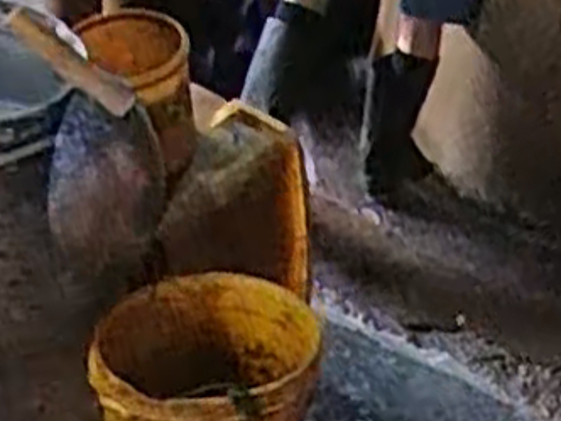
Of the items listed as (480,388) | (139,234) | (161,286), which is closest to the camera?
(161,286)

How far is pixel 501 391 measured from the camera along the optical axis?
7.218 ft

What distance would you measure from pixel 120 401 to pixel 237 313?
0.779 feet

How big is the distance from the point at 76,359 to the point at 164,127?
0.437 meters

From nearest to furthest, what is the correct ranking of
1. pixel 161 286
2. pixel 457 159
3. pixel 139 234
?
pixel 161 286 → pixel 139 234 → pixel 457 159

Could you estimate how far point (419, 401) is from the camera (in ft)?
7.092

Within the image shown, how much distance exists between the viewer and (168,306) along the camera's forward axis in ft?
4.682

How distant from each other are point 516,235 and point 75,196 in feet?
4.788

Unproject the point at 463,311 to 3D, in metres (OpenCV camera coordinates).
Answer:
(0.377, 0.209, 2.365)

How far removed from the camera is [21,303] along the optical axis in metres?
1.352

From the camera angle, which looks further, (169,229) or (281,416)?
(169,229)

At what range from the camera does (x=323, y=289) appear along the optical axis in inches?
93.46

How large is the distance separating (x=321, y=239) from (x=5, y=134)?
133.5cm

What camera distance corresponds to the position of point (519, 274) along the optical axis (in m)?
2.461

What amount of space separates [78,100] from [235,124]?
498 mm

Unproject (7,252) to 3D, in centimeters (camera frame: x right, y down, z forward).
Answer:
(-31.0, 4.8, 130.0)

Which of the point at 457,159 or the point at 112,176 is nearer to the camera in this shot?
the point at 112,176

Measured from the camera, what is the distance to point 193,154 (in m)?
1.772

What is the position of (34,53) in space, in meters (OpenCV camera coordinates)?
(-0.302, -0.193, 1.405)

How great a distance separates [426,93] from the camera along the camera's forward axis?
106.33 inches

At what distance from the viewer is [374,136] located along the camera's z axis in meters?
2.703

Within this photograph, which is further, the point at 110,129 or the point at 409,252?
the point at 409,252

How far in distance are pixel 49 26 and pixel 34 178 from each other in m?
0.196
